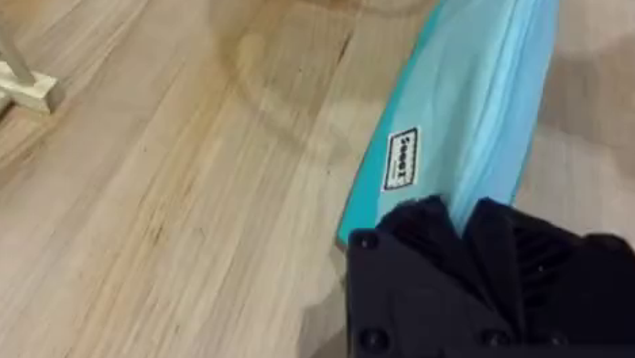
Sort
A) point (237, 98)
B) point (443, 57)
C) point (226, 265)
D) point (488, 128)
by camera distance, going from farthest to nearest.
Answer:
point (237, 98) > point (226, 265) > point (443, 57) > point (488, 128)

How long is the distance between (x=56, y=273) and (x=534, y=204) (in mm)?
260

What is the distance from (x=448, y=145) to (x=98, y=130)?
19.7cm

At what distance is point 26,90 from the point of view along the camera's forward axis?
27.7 cm

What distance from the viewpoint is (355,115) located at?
30.9cm

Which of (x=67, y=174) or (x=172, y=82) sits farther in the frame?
(x=172, y=82)

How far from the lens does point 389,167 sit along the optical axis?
0.23 metres

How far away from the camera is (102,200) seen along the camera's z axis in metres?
0.26

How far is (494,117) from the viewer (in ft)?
0.65

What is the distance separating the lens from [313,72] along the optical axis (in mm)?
324

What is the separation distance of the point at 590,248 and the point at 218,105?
218 mm

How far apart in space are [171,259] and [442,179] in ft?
0.46

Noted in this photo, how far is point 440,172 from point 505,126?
32 millimetres

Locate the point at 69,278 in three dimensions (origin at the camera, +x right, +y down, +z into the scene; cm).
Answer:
(-11.8, 4.8, 24.2)

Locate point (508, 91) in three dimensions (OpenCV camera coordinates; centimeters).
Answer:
(7.8, -3.6, 19.9)

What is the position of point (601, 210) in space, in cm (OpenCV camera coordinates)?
(17.2, 1.9, 29.1)

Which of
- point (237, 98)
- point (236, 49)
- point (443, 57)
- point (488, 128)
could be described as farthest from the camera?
point (236, 49)

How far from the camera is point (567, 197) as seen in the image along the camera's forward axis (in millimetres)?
294

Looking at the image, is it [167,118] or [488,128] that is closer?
[488,128]

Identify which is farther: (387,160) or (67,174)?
(67,174)

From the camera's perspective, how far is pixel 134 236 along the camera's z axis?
0.839 feet

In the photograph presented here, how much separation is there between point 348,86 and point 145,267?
16.5cm

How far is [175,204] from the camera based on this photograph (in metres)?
0.27
